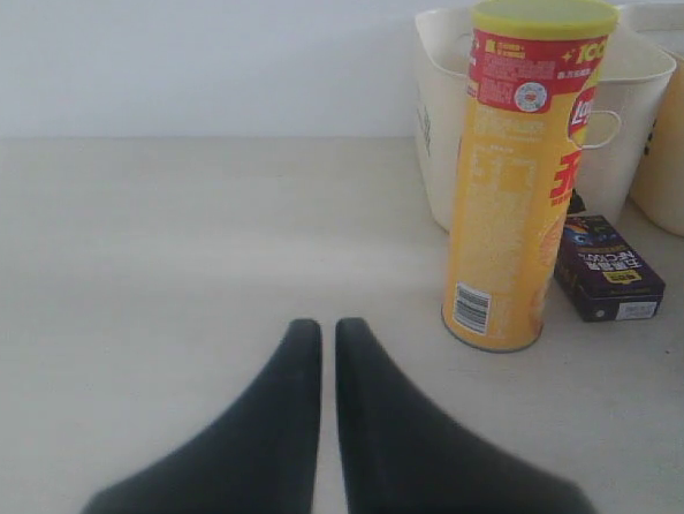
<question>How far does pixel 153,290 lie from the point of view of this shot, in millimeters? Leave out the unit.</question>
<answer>432</answer>
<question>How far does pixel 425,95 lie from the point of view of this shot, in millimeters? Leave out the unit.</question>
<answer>484</answer>
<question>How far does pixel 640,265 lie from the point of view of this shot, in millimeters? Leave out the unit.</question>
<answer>389</answer>
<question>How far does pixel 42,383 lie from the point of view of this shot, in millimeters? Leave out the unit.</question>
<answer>358</answer>
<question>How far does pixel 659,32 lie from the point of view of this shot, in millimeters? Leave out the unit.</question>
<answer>590</answer>
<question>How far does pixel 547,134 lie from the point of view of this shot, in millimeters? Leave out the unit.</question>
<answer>290</answer>
